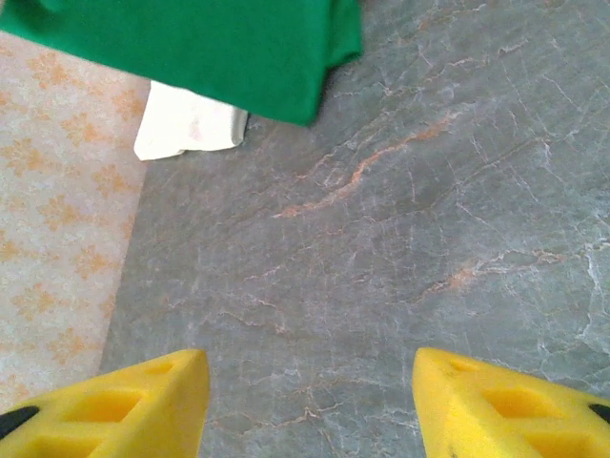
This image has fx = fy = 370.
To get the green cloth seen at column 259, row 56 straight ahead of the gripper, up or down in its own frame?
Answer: The gripper should go up.
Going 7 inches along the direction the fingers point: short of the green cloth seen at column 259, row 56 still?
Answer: Yep.
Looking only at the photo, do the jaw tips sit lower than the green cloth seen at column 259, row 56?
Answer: Yep.
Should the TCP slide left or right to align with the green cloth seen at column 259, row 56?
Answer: From what I can see, left.
